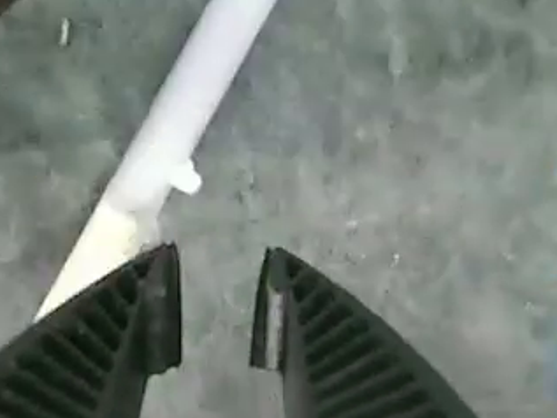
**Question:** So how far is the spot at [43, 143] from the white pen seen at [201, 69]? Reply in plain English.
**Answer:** I get 38 millimeters.

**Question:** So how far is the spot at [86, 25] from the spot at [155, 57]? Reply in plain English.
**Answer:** I get 16 millimeters.

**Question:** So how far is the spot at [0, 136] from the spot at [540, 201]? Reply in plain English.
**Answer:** I get 124 millimeters.

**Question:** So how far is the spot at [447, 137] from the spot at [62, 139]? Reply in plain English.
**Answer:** I get 87 millimeters.

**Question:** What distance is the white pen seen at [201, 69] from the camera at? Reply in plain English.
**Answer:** Around 168 millimeters.

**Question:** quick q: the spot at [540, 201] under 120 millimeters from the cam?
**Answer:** No

